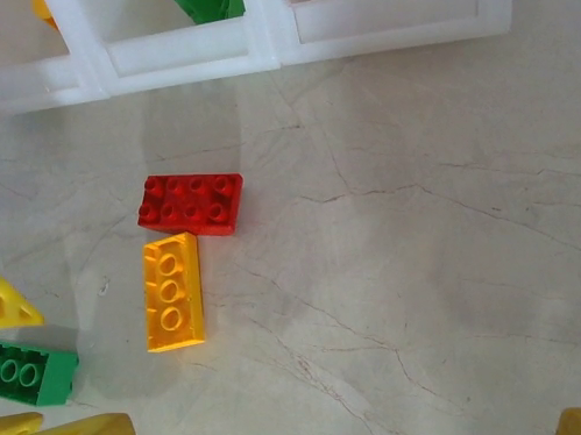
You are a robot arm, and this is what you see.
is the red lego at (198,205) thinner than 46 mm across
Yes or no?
Yes
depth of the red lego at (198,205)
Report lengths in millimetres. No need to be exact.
257 mm
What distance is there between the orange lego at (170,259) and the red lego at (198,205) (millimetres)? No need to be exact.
39 mm
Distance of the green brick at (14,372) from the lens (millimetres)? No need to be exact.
277 mm
